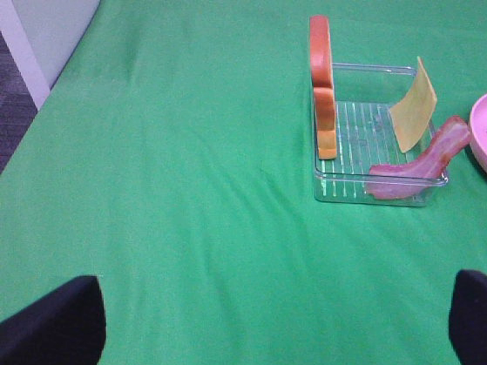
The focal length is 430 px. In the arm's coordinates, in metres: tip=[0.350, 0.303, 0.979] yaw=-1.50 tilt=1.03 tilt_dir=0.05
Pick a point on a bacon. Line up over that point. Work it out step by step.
Bacon: pixel (451, 137)
Going straight down, the gripper lands: below the image
Offset right in the image ≈ 0.184 m
Offset up in the image ≈ 0.258 m
Image right, in the arm's axes = (cos(yaw), sin(yaw)) = (cos(-1.50), sin(-1.50)) = (0.071, -0.997)
Image up, in the arm's axes = (-sin(yaw), cos(yaw)) = (0.997, 0.071)
Move = offset right * image right + offset up * image up = 0.184 * (0.071, -0.997) + 0.258 * (0.997, 0.071) = (0.270, -0.165) m
Goal = tip + move = (0.350, 0.303) + (0.270, -0.165) = (0.620, 0.138) m
Distance to move = sqrt(0.270^2 + (-0.165)^2) = 0.316 m
Lined up already (within 0.02 m)? 0.316 >= 0.02, so no
